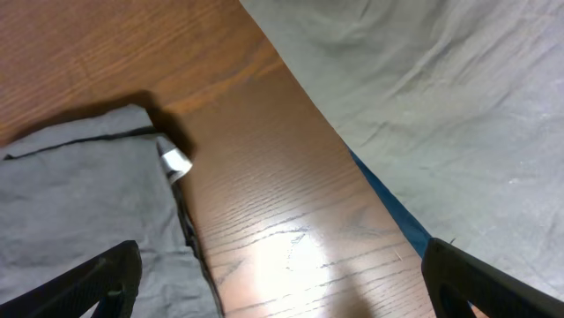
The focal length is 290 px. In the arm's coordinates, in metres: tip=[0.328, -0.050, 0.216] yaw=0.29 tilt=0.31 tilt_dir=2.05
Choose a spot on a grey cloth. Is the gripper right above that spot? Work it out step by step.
Grey cloth: at (86, 199)
Spot straight below the gripper: (293, 164)
Offset right in the image: about -0.253 m
Offset up in the image: about -0.048 m
Image right, in the arm's axes = (cos(yaw), sin(yaw)) = (cos(0.29), sin(0.29)) = (0.958, 0.286)
Image up, in the arm's axes = (-sin(yaw), cos(yaw)) = (-0.286, 0.958)
Move = offset right * image right + offset up * image up = -0.253 * (0.958, 0.286) + (-0.048) * (-0.286, 0.958) = (-0.229, -0.118) m
Target = tip + move = (0.328, -0.050) + (-0.229, -0.118) = (0.099, -0.168) m
Distance to move = sqrt((-0.229)^2 + (-0.118)^2) = 0.258 m
Lined up (within 0.02 m)? 0.258 >= 0.02, so no
